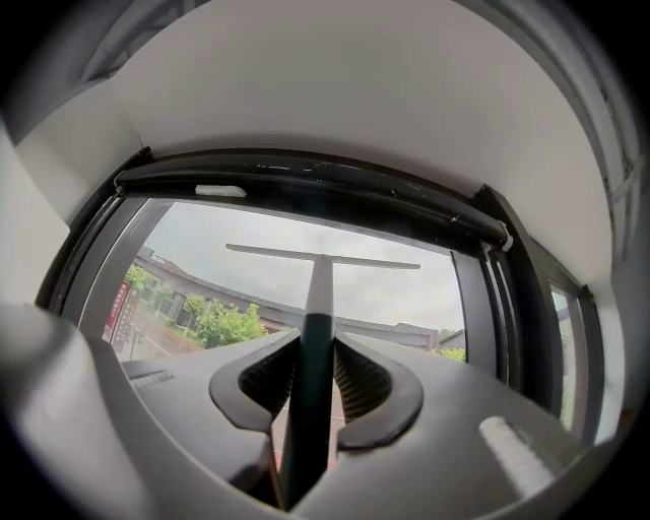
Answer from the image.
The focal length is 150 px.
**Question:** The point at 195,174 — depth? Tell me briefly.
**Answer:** The distance from the camera to the point at 195,174 is 16.8 cm.

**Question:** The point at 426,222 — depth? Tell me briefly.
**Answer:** The distance from the camera to the point at 426,222 is 16.4 cm.

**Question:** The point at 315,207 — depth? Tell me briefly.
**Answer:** The distance from the camera to the point at 315,207 is 16.9 cm.

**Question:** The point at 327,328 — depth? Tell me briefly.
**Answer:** The distance from the camera to the point at 327,328 is 9.5 cm.

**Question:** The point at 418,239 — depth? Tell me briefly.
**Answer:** The distance from the camera to the point at 418,239 is 16.5 cm.

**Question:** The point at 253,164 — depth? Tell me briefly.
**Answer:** The distance from the camera to the point at 253,164 is 15.8 cm.

